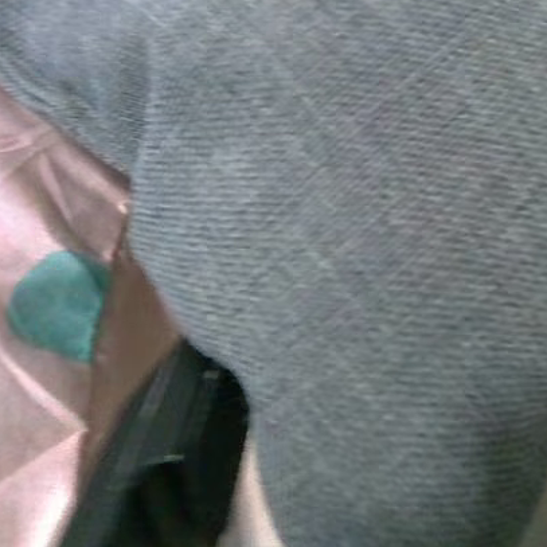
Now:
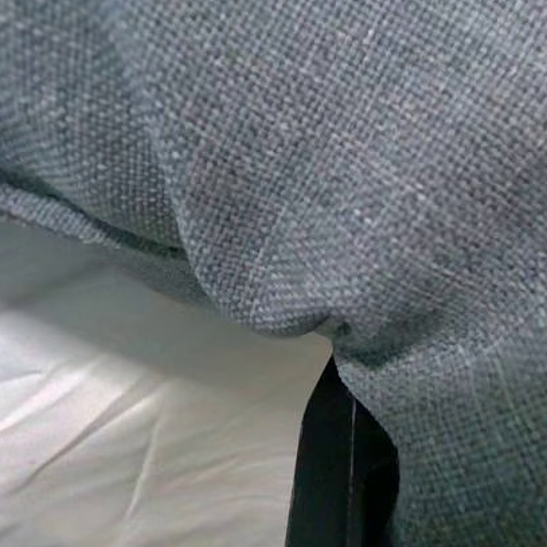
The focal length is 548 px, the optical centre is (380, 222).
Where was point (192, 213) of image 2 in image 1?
moved
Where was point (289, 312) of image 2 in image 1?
moved
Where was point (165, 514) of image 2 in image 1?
out of view
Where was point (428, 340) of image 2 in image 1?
moved
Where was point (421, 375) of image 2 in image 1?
moved
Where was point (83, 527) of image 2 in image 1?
out of view
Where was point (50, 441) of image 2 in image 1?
out of view
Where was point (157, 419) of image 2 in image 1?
out of view
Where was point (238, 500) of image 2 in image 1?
out of view
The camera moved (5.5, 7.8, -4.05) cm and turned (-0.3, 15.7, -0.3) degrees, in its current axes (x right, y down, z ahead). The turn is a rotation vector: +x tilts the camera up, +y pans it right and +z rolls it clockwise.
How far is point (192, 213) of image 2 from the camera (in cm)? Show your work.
Same point in image 1: it moved, so can't triangulate
Estimated depth ~ 6.1 cm
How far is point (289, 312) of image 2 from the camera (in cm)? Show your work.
Same point in image 1: it moved, so can't triangulate
Estimated depth ~ 6.1 cm
